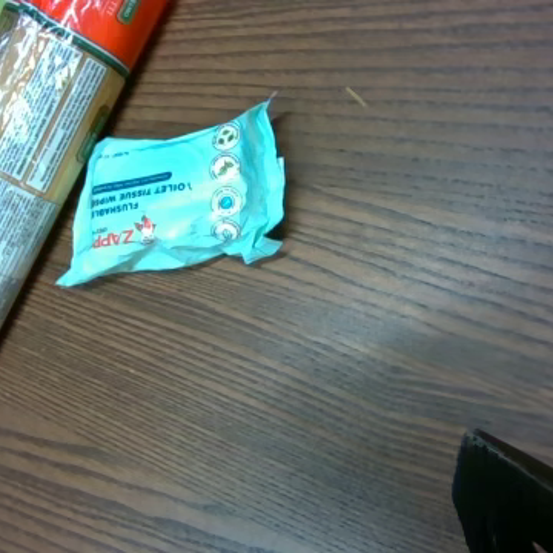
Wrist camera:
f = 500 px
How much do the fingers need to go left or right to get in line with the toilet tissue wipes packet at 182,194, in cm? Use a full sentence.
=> The lateral shift required before the jaws line up with the toilet tissue wipes packet at 182,194 is 1.4 cm to the left.
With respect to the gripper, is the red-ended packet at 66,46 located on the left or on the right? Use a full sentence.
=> Compared with the jaws, the red-ended packet at 66,46 is off to the left.
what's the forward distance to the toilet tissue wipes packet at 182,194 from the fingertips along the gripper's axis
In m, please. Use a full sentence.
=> The axial distance from the jaws to the toilet tissue wipes packet at 182,194 is 0.152 m.
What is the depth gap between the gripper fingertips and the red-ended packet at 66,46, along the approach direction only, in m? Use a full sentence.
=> The forward offset of the red-ended packet at 66,46 from the gripper's fingertips along the gripper's axis is 0.207 m.
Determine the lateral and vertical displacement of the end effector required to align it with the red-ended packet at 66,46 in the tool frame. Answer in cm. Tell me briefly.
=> You'd move 7.5 cm to the left and 7.2 cm up.
